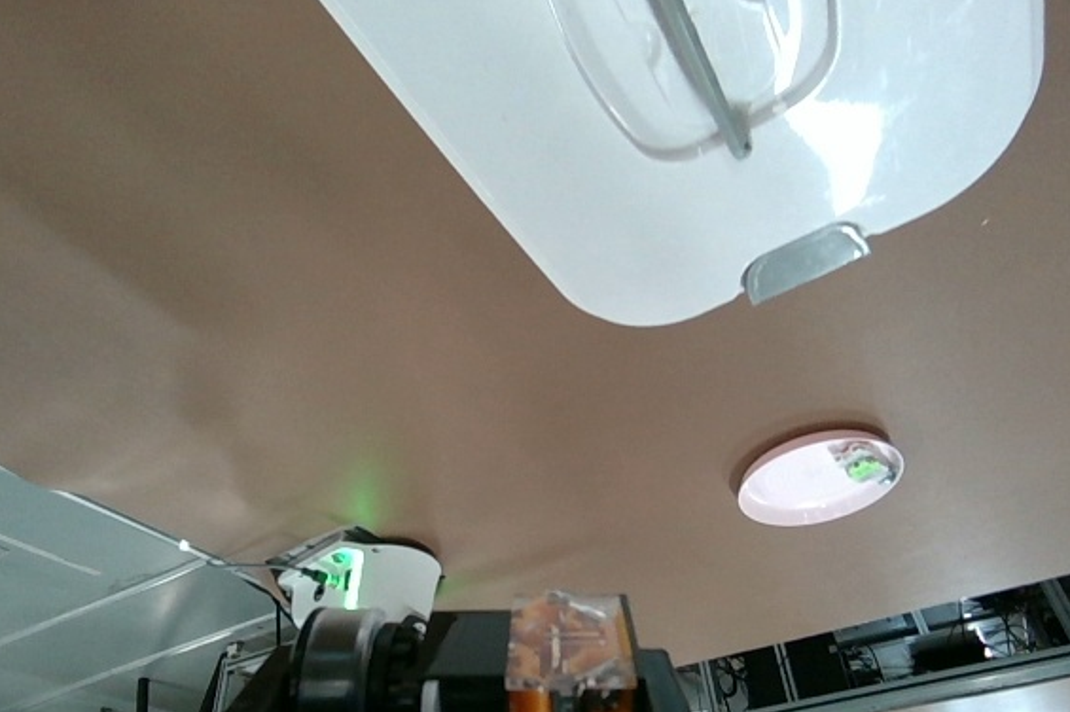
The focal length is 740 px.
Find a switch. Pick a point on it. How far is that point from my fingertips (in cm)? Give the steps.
Where the fingertips would meet: at (469, 702), depth ≈ 16.4 cm
Switch: at (569, 680), depth ≈ 13.0 cm
Forward = object depth − fingertip depth = 13.0 − 16.4 = -3.4 cm
Right of the fingertips ≈ 2.0 cm
Down from the fingertips ≈ -1.7 cm
Straight-line distance = √(forward² + right² + down²) = √((-3.4)² + 2.0² + (-1.7)²) = 4.3 cm
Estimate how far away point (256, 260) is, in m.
0.554
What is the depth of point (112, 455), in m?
0.744
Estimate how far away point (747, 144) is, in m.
0.325
